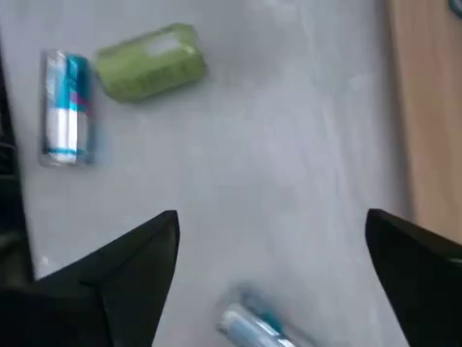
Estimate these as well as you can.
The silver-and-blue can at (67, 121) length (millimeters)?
134
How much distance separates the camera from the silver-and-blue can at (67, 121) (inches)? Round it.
15
